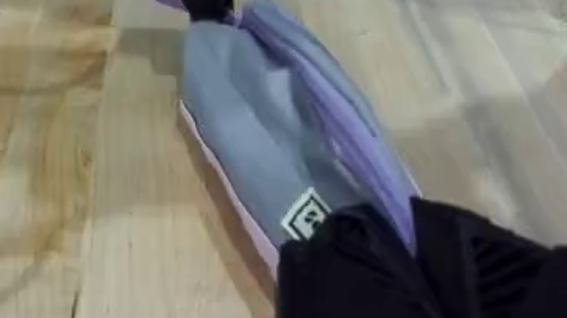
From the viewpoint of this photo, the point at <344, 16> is 43.4 centimetres away.
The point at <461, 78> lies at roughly 40.3 centimetres from the camera.
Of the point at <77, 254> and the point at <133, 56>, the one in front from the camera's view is the point at <77, 254>.
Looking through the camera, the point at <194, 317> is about 25.4 centimetres away.
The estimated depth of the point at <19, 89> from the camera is 33.5 centimetres.
